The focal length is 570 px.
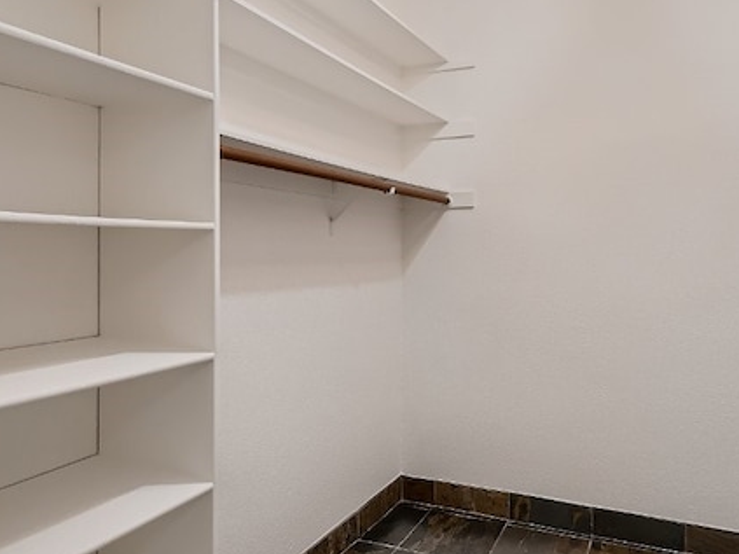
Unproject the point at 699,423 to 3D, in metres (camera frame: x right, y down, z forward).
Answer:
(1.28, 0.57, 2.07)

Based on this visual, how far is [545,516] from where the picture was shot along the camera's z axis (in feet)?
7.72

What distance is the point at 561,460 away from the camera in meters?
2.34

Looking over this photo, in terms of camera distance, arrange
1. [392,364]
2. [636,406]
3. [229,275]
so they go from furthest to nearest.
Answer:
1. [392,364]
2. [636,406]
3. [229,275]

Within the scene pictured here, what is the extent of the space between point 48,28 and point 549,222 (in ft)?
5.91

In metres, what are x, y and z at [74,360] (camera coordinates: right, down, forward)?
(-0.57, 0.16, 1.20)

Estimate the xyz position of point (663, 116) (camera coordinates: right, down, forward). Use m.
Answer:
(1.16, -0.64, 2.10)

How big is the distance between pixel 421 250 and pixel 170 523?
159cm

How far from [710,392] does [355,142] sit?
171cm

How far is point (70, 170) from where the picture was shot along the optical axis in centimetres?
134

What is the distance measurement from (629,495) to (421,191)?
1481 millimetres

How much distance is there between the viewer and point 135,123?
1.37m

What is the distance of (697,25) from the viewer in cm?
203

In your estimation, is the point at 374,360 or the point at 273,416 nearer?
the point at 273,416

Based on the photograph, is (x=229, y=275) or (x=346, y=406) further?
(x=346, y=406)

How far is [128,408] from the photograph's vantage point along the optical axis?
141 cm

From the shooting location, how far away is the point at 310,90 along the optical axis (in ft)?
6.79

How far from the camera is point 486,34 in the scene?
244cm

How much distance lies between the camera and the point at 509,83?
7.83 feet

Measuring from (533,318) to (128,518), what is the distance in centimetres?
170

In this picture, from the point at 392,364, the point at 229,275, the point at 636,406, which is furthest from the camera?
the point at 392,364

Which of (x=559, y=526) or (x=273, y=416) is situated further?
(x=559, y=526)

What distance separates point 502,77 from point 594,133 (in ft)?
1.57
